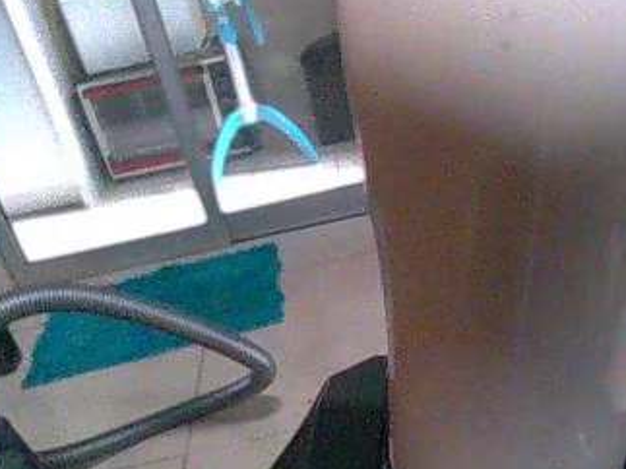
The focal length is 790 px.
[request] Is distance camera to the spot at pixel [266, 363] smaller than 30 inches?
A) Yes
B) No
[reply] B
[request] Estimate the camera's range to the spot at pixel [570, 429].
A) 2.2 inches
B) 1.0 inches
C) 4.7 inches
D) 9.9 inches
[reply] A
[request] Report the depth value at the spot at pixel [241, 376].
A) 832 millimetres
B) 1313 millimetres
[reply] B
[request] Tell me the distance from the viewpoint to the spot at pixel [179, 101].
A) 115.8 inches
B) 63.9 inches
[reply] B
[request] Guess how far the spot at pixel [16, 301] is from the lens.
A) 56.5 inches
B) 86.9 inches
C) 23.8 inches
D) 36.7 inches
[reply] D
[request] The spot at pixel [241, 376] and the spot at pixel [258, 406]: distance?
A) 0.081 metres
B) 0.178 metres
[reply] A
